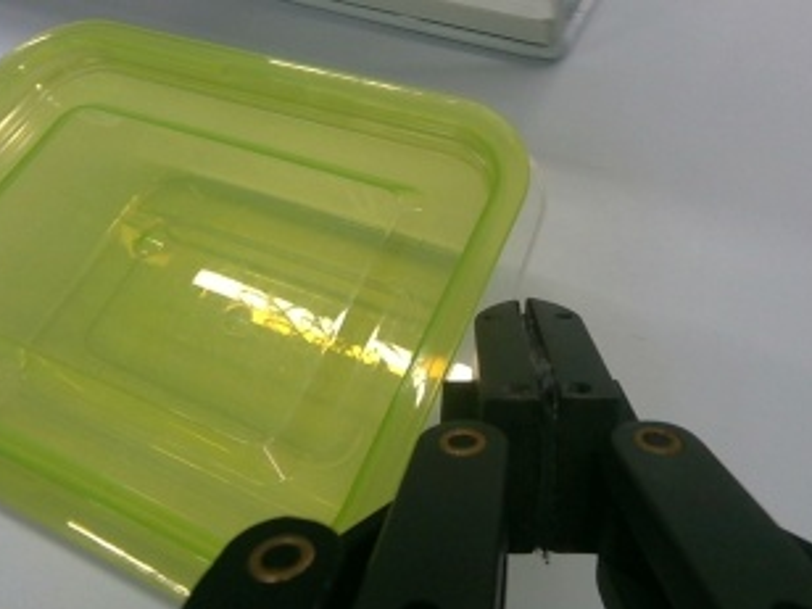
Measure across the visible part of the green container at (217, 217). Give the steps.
Physical size ~ 16.8 cm
Opposite edges: (58, 533), (272, 59)
Size in pixels = sqrt((272 - 58)**2 + (533 - 59)**2) = 520 px
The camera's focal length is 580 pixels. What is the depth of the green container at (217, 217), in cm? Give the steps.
Depth = focal length * physical size / size in pixels = 580 * 16.8 / 520 = 18.7 cm
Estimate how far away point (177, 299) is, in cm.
18.2
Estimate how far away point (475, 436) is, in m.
0.074
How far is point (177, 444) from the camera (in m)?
0.162
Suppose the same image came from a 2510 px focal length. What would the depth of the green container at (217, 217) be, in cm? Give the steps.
Depth = focal length * physical size / size in pixels = 2510 * 16.8 / 520 = 81.1 cm
